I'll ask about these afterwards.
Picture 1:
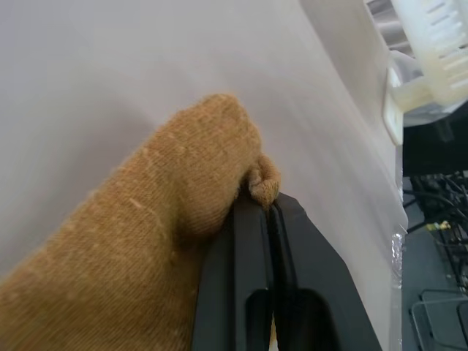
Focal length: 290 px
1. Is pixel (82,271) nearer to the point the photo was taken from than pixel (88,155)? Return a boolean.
True
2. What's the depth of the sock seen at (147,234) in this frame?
2.5 inches.
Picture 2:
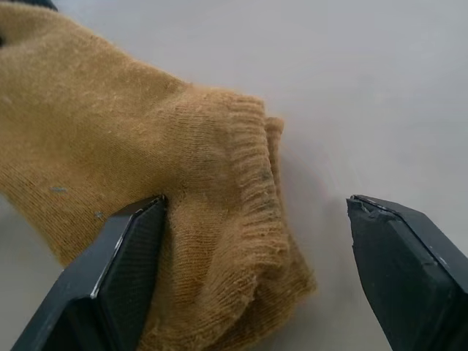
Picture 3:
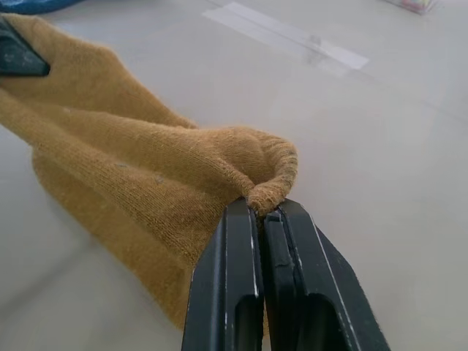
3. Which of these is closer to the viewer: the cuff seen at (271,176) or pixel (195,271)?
Pixel (195,271).
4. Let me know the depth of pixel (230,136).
4.4 inches.
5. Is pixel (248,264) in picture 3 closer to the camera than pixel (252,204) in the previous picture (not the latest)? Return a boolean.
True
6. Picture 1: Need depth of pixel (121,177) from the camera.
2.6 inches.
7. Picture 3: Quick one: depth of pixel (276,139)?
4.4 inches.
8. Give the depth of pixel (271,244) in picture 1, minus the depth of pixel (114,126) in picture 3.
-2.1 inches.
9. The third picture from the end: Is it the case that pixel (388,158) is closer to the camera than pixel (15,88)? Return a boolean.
False
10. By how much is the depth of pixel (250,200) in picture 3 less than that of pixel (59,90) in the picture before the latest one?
1.0 inches.
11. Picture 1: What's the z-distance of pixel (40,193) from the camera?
2.7 inches.
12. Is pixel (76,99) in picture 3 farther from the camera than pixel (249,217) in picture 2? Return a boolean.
True
